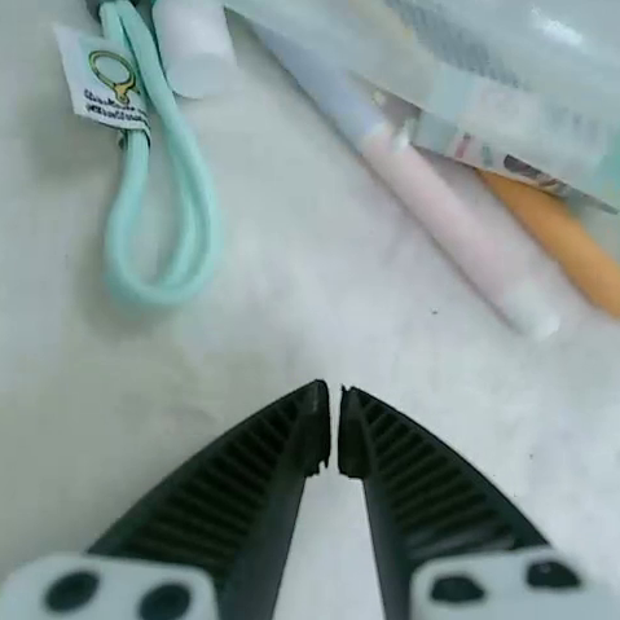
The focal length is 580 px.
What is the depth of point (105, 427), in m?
0.144
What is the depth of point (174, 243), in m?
0.155
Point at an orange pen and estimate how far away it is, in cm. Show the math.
Position in the image: (562, 247)
Edges: (546, 254), (581, 223)
Span in pixels = sqrt((581 - 546)^2 + (254 - 223)^2) = 47 px
Actual span ≈ 1.2 cm
Depth = focal length * actual span / span in pixels = 580 * 1.2 / 47 = 14.8 cm
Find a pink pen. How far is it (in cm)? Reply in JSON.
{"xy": [445, 220], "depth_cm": 15.5}
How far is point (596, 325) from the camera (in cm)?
15.9
